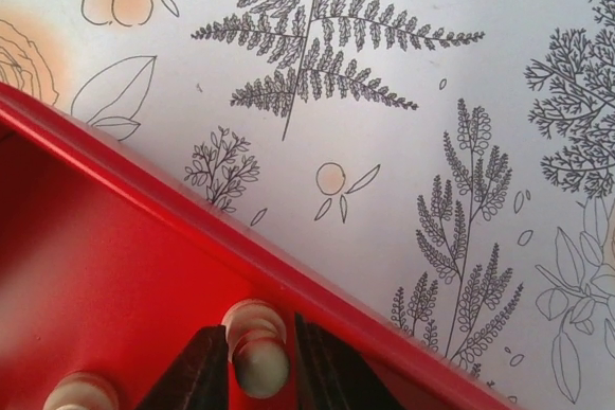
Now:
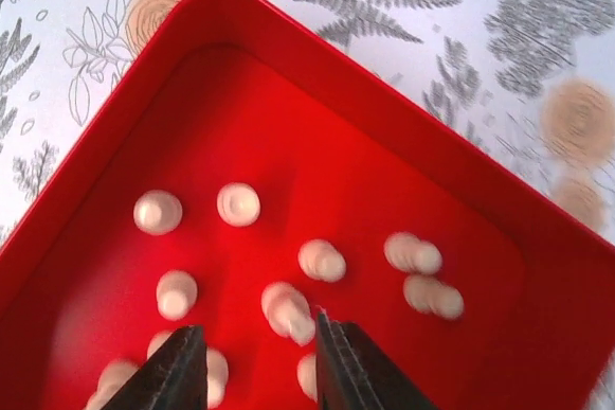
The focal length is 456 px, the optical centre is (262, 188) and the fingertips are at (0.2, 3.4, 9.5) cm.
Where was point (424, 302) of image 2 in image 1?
out of view
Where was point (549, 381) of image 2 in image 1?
out of view
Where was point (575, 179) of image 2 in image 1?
out of view
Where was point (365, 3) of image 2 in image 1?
[321, 42]
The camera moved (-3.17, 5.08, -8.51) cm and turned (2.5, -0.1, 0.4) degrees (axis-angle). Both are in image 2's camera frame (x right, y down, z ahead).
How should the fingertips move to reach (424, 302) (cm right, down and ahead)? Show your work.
Match in image 1: out of view, so can't triangulate
Depth by eye ≈ 18.4 cm
Right of the camera = (x - centre x) * depth / focal length = (424 - 262) * 18.4 / 456 = 6.5 cm
Down from the camera = (y - centre y) * depth / focal length = (302 - 188) * 18.4 / 456 = 4.6 cm
From the fingertips = (right, down, depth) - fingertips = (6.5, 4.6, 18.4) - (0.2, 3.4, 9.5) = (6.3, 1.2, 8.9) cm
Is that point where the fingertips would close? no
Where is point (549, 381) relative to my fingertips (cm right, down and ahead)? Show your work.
Match in image 1: out of view, so can't triangulate
Depth by eye ≈ 16.3 cm
Right of the camera ≈ 10.4 cm
Down from the camera ≈ 7.0 cm
From the fingertips = (right, down, depth) - fingertips = (10.4, 7.0, 16.3) - (0.2, 3.4, 9.5) = (10.2, 3.6, 6.8) cm
Is that point where the fingertips would close? no
